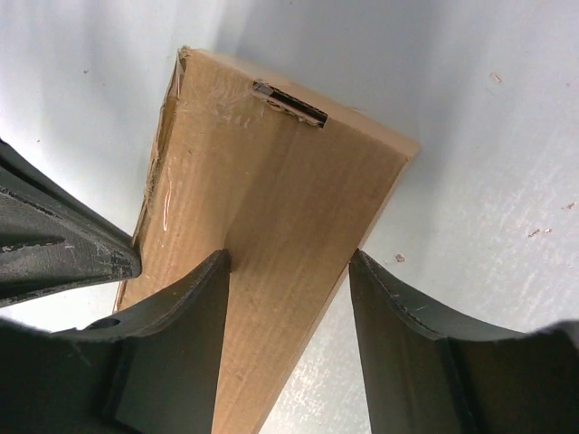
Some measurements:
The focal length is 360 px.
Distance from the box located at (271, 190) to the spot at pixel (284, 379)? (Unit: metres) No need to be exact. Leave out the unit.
0.09
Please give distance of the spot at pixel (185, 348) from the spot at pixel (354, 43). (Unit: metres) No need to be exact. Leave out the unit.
0.14
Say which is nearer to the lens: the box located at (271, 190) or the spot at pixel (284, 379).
box located at (271, 190)
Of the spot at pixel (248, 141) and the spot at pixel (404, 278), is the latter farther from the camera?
yes
